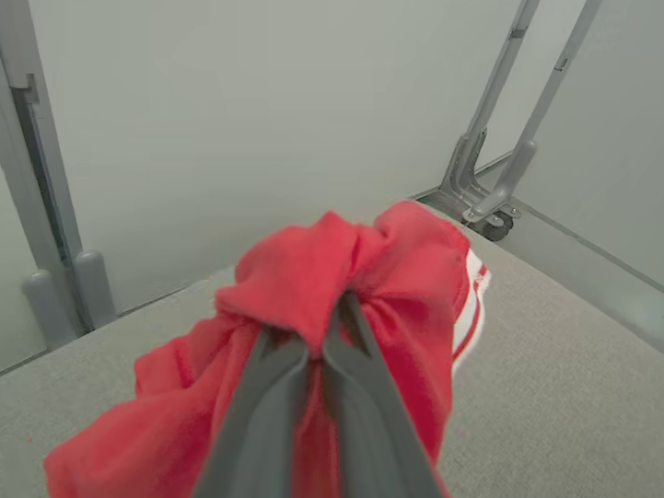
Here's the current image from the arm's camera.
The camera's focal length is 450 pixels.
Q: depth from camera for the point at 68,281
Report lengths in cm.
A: 62.1 centimetres
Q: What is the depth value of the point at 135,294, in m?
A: 0.728 metres
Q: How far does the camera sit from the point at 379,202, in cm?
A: 101.3 centimetres
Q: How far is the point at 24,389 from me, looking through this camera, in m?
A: 0.367 metres
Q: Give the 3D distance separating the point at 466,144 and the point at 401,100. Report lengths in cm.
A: 28.1 centimetres
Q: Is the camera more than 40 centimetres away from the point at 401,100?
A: yes
